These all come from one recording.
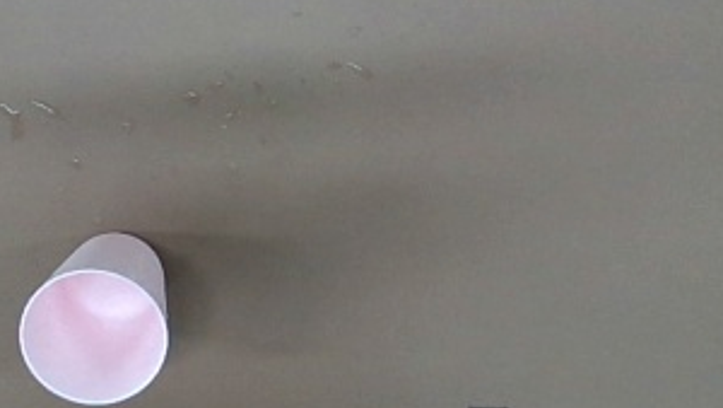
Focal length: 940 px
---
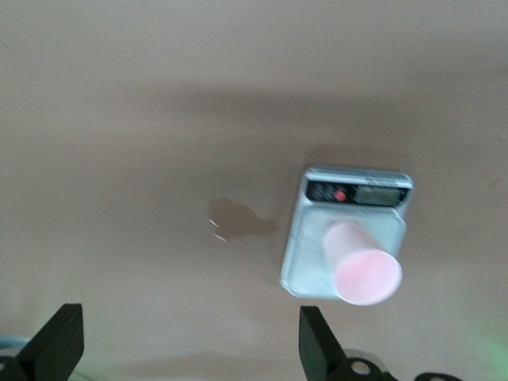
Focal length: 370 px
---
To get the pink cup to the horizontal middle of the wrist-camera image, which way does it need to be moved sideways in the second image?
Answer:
left
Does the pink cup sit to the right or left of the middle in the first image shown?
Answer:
left
